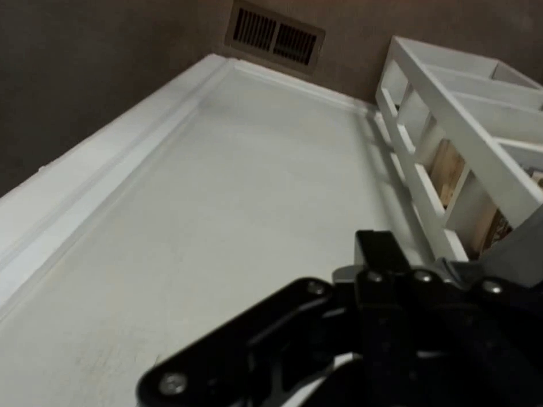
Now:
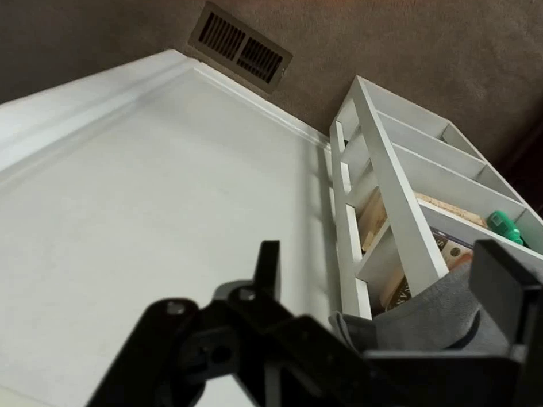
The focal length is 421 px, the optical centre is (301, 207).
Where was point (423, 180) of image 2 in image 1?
[488, 122]
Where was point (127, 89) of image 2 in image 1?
[187, 98]
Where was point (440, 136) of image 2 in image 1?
[492, 77]
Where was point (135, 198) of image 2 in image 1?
[225, 192]
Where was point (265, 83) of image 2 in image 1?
[304, 66]
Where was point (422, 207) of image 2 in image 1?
[501, 145]
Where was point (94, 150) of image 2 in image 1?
[179, 158]
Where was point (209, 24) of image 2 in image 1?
[240, 21]
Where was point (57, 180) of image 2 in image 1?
[159, 189]
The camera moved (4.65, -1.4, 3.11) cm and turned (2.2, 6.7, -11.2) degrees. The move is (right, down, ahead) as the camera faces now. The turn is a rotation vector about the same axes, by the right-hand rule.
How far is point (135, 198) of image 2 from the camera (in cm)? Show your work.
In image 1: (225, 192)
Lens distortion: small
Without the rotation = (225, 192) rotated by (-2.2, -6.7, 11.2) degrees = (176, 188)
Disparity in x = 176 − 135 = 41 px
Pixels from centre = 176 − 301 = -125 px
Depth = (focal length × move right − pixels from centre × move ahead) / disparity = (421 × 4.65 − (-125) × 3.11) / 41 = (1957.65 − (-388.75)) / 41 = 2346.4 / 41 = 57.2 cm
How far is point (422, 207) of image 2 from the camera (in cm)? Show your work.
In image 1: (501, 145)
Lens distortion: small
Without the rotation = (501, 145) rotated by (-2.2, -6.7, 11.2) degrees = (449, 197)
Disparity in x = 449 − 422 = 27 px
Pixels from centre = 449 − 301 = 148 px
Depth = (focal length × move right − pixels from centre × move ahead) / disparity = (421 × 4.65 − 148 × 3.11) / 27 = (1957.65 − 460.28) / 27 = 1497.37 / 27 = 55.5 cm
